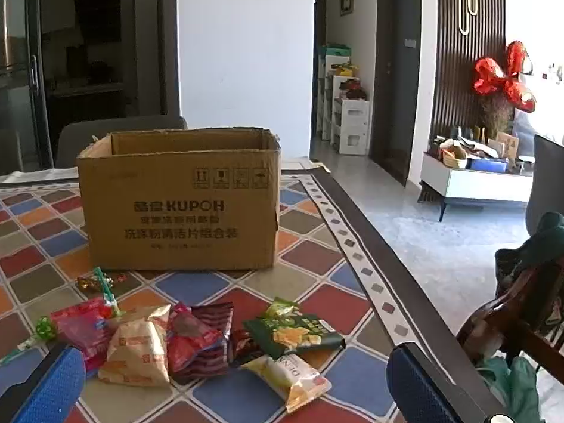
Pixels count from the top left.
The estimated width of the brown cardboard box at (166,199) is 9 inches.
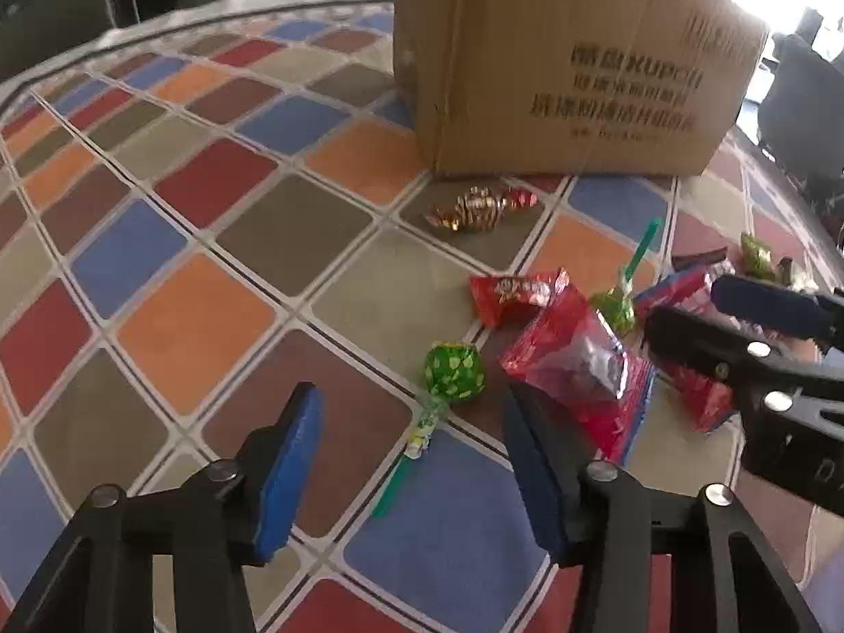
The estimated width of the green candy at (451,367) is 1 inch.
